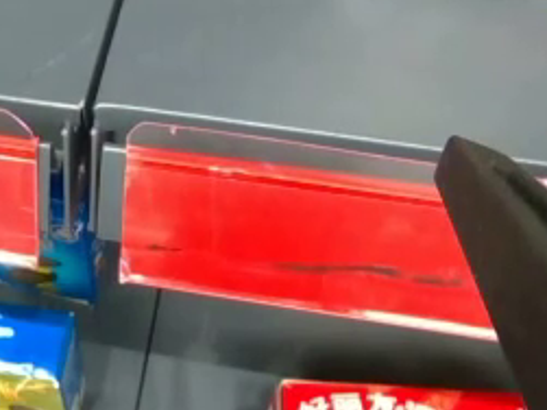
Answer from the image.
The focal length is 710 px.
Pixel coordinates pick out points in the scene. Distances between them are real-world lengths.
how far between point (384, 374) and point (157, 103)
Round it. Reply in plain English.
Around 18 inches.
How far is point (397, 249) from where the picture was taken? Round it. Reply in plain English.
Around 8 inches.
I'd like to know the distance between point (290, 258) and point (112, 131). Round it. Reply in plain English.
approx 2 inches
Say the depth of point (157, 103). Round it. Reply in plain English.
About 7 inches from the camera.
What's the distance to point (81, 110) from the camera position? Round it. Reply in plain English.
Its depth is about 7 inches.
